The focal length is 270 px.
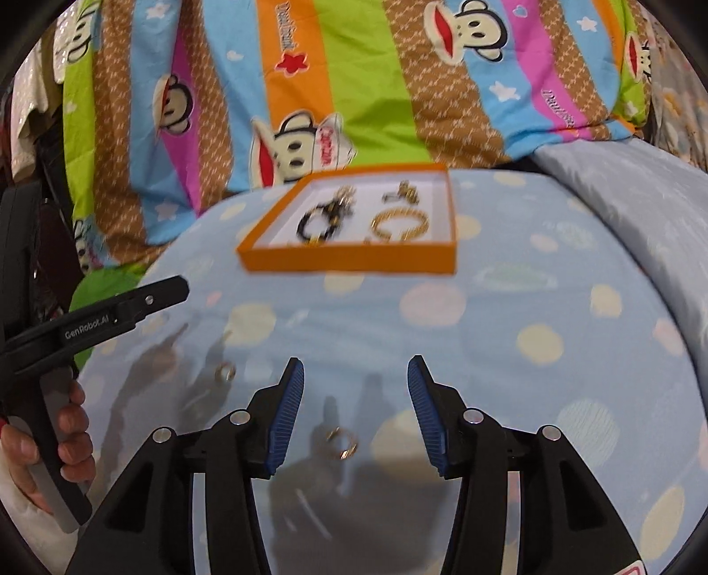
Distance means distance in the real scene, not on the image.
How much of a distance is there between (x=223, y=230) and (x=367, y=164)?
0.911ft

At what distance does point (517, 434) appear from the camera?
6.9cm

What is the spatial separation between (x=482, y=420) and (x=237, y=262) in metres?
0.297

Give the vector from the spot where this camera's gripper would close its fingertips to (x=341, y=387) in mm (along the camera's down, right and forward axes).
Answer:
(19, -10, 35)

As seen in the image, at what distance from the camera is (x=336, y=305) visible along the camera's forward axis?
21.6 cm

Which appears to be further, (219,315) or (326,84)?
(326,84)

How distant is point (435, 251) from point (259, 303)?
157mm

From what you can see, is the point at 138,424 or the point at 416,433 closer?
the point at 416,433

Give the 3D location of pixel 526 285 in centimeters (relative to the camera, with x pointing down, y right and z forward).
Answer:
(-0.9, 13.6, 19.0)

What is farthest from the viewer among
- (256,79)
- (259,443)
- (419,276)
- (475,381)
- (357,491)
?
(256,79)

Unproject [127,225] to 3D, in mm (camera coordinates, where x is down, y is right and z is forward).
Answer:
(-169, -536, 462)

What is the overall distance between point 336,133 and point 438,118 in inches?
7.67

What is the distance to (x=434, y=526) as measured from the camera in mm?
95

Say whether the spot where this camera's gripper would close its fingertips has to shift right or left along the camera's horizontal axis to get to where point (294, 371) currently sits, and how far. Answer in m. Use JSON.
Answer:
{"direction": "left", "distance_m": 0.026}

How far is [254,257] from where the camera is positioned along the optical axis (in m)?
0.252

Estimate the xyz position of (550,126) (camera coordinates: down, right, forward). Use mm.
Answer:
(-320, 365, 341)

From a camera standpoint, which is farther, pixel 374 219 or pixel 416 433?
pixel 374 219

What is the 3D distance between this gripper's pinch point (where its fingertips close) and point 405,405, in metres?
0.042

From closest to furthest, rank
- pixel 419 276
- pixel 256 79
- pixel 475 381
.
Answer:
pixel 475 381 → pixel 419 276 → pixel 256 79

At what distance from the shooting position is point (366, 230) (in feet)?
0.942

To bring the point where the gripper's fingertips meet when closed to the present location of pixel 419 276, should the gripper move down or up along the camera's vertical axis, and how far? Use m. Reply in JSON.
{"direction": "up", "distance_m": 0.054}

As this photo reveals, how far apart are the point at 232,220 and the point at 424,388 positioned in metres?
0.408

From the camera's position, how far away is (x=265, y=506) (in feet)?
0.377

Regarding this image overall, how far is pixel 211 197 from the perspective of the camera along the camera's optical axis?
20.75 inches

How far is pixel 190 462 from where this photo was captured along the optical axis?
6.0 centimetres

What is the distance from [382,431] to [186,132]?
2.517ft

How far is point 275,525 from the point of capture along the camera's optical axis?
0.106 metres
